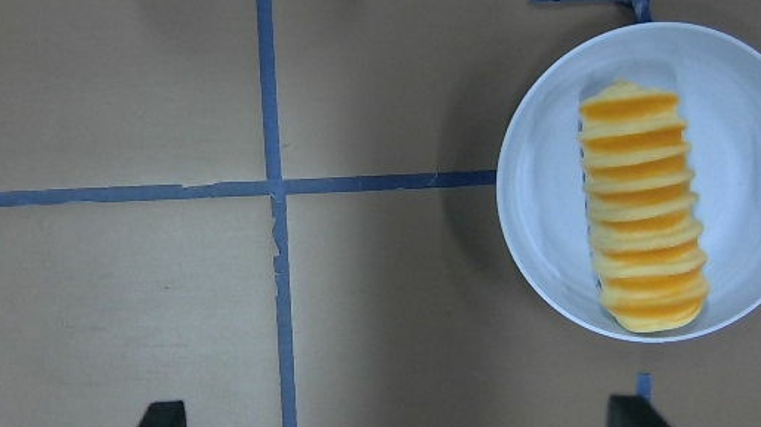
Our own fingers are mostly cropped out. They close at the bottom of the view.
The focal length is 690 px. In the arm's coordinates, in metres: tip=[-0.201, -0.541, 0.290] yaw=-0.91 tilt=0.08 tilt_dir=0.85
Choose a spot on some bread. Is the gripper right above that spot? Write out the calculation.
Bread: pixel (649, 260)
Spot straight below the gripper: (368, 234)
Gap right in the image ≈ 0.167 m
Gap up in the image ≈ -0.012 m
Image right, in the arm's axes = (cos(yaw), sin(yaw)) = (cos(-0.91), sin(-0.91)) = (0.614, -0.790)
Image up, in the arm's axes = (-sin(yaw), cos(yaw)) = (0.790, 0.614)
Move = gap right × image right + gap up × image up = 0.167 × (0.614, -0.790) + (-0.012) × (0.790, 0.614) = (0.093, -0.139) m
Goal = tip + move = (-0.201, -0.541) + (0.093, -0.139) = (-0.108, -0.680) m
Length of the move = √(0.093² + (-0.139)²) = 0.167 m
Lined up (within 0.02 m)? 0.167 ≥ 0.02, so no
